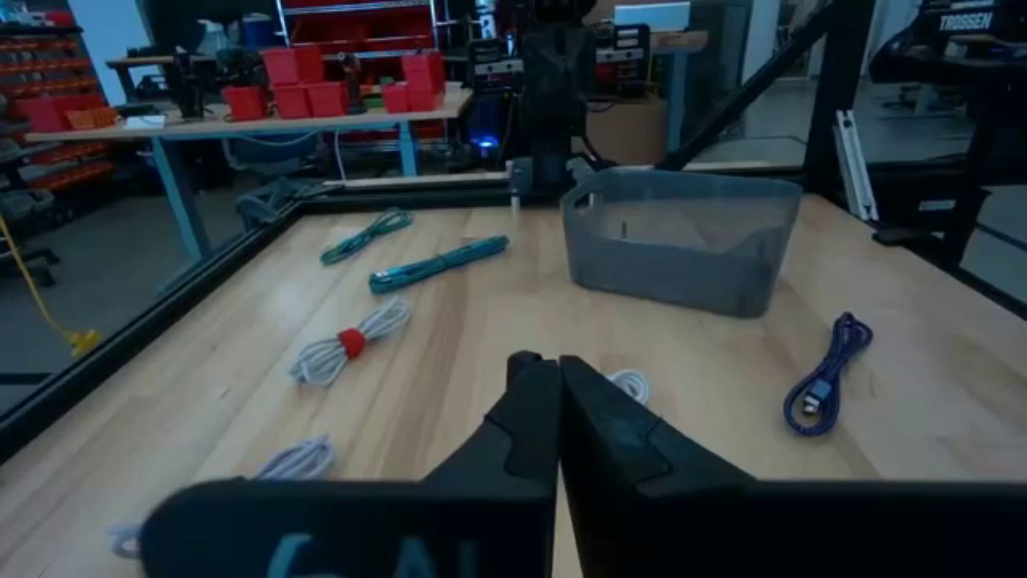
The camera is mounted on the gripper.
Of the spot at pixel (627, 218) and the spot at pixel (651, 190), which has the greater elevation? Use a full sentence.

The one that's higher is the spot at pixel (651, 190).

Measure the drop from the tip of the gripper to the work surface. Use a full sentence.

The fingertips are 17.0 cm off the work surface.

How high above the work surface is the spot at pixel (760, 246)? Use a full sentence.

Measured up from the work surface, the spot at pixel (760, 246) is at 6.0 cm.

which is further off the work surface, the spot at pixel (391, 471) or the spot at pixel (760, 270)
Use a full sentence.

The one that's higher is the spot at pixel (760, 270).

